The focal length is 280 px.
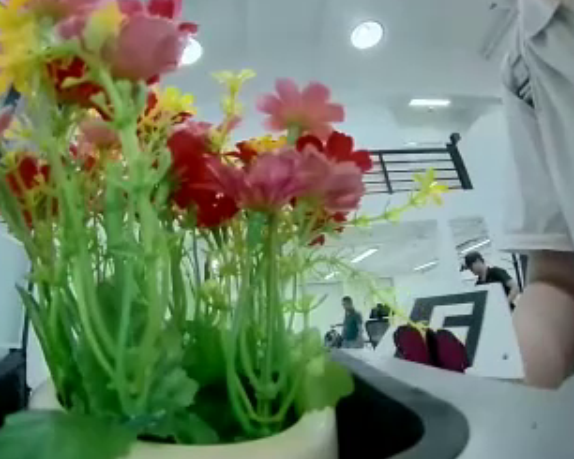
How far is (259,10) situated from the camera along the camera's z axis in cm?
388.2

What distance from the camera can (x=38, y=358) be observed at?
204.5 centimetres

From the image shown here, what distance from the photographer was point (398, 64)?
17.168 feet

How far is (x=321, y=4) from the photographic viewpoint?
4017mm

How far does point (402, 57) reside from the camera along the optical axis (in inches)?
200.47
